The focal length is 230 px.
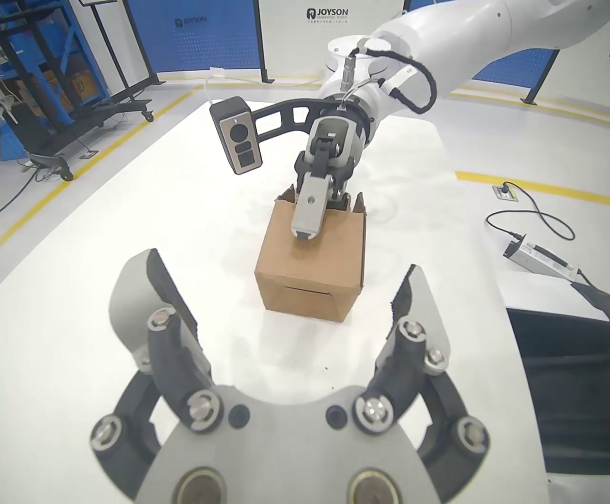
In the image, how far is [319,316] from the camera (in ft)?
0.736

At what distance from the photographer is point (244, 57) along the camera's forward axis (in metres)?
2.509

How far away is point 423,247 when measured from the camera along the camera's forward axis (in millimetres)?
293

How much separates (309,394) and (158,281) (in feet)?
0.525

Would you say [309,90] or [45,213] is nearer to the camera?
[45,213]

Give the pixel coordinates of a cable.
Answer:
(535,211)

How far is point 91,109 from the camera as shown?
1.860m

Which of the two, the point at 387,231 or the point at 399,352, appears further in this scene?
the point at 387,231

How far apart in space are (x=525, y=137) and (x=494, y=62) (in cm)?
112.0

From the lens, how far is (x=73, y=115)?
186.4 centimetres

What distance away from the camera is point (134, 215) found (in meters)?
0.332

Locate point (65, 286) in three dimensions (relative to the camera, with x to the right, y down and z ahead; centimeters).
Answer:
(-27.1, 3.6, 25.6)

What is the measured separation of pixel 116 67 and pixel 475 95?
12.516 ft

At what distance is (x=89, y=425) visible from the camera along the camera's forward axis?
17.1cm

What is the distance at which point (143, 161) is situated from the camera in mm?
425

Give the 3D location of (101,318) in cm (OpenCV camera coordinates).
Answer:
(-20.1, 6.6, 23.2)

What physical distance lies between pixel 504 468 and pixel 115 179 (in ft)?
2.004
